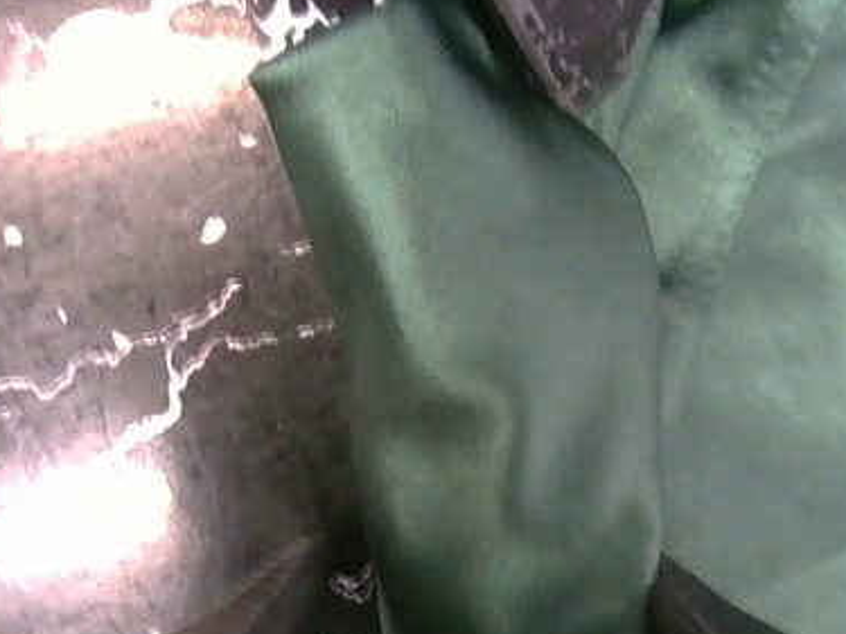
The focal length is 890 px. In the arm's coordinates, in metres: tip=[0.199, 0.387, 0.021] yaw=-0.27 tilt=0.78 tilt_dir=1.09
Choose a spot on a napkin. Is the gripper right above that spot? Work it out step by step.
Napkin: pixel (510, 502)
Where the gripper would land: (474, 557)
Error right in the image: about 0.000 m
Error up in the image: about 0.015 m
Image right, in the arm's axes = (cos(yaw), sin(yaw)) = (cos(-0.27), sin(-0.27)) = (0.964, -0.267)
Image up, in the arm's axes = (-sin(yaw), cos(yaw)) = (0.267, 0.964)
Move = error right * image right + error up * image up = 0.000 * (0.964, -0.267) + 0.015 * (0.267, 0.964) = (0.004, 0.014) m
New position = tip + move = (0.199, 0.387) + (0.004, 0.014) = (0.203, 0.401) m
Distance to move = sqrt(0.004^2 + 0.014^2) = 0.015 m
Lined up (within 0.02 m)? 0.015 < 0.02, so yes
